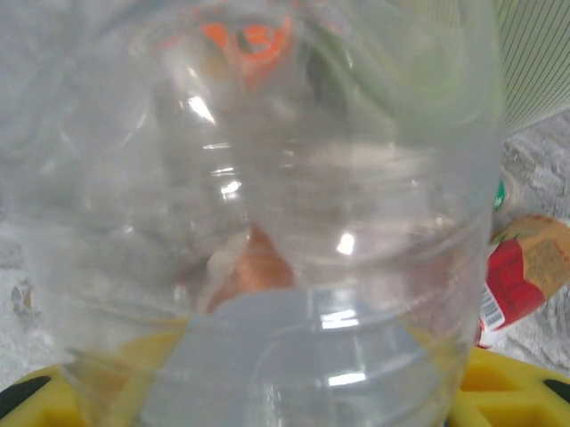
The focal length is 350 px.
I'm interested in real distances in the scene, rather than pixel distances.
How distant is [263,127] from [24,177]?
4.22 inches

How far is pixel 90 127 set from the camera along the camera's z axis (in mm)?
153

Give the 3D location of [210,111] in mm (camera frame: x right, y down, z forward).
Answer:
(-37, -49, 166)

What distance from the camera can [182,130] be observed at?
0.162 m

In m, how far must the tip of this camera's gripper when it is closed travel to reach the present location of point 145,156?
0.111

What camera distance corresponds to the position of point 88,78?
154 millimetres

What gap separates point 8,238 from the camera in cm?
19.7

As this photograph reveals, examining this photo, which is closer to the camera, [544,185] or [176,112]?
[176,112]

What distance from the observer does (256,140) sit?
0.566 ft

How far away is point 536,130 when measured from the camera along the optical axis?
415 millimetres

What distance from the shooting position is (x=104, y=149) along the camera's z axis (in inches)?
6.03

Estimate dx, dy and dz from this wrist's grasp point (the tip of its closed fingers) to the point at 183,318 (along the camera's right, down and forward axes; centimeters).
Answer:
(-4.3, 0.7, 4.5)

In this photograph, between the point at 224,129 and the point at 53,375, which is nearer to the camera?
the point at 53,375

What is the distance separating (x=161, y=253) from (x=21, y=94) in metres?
0.092

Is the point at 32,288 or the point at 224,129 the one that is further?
the point at 32,288

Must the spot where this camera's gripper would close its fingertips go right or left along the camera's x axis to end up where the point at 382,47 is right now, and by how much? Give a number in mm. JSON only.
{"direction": "right", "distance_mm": 45}

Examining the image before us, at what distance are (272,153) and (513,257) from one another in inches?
7.66

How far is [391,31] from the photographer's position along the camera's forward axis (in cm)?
17.1

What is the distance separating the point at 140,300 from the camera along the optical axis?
13.9cm

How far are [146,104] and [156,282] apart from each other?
0.080 metres

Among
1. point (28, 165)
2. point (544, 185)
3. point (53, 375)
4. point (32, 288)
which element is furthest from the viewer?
point (544, 185)

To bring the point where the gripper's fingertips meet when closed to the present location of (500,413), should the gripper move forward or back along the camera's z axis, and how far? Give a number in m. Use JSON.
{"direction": "back", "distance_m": 0.036}

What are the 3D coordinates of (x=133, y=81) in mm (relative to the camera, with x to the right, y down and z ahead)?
(-71, -60, 157)

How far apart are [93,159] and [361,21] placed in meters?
0.138

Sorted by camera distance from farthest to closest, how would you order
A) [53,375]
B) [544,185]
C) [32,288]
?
[544,185], [32,288], [53,375]

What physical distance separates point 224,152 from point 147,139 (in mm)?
35

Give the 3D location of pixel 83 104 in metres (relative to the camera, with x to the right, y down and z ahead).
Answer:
(-0.091, -0.048, 0.153)
